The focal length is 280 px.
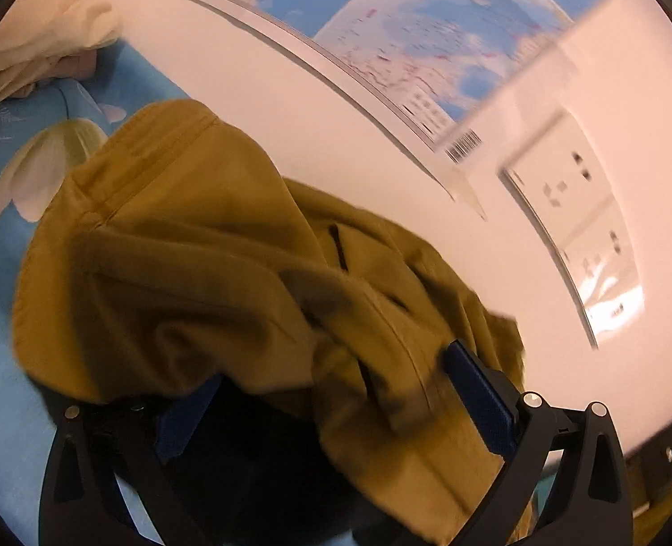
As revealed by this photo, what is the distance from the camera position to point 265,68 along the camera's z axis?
0.518ft

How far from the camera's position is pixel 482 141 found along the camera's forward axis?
0.160 m

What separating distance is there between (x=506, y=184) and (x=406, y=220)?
85 millimetres

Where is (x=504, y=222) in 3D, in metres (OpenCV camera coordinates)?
(0.120, -0.035, 0.166)

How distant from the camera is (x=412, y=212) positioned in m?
0.169

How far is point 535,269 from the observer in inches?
6.52

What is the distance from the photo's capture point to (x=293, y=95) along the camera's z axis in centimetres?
16.0

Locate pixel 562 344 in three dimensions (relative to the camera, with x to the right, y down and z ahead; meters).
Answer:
(0.208, 0.067, 0.181)

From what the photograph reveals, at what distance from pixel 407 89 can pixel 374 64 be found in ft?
0.103

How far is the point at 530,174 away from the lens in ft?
0.509

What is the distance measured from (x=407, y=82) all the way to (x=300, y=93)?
0.077m

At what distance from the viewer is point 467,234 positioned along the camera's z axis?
168 millimetres

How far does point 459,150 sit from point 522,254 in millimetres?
88

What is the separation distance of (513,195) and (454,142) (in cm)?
5.8

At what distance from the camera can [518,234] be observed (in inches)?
6.48

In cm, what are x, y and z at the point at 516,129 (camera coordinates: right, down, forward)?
(13.1, -10.2, 14.5)

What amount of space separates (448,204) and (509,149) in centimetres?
6.9

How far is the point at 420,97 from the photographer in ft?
0.517
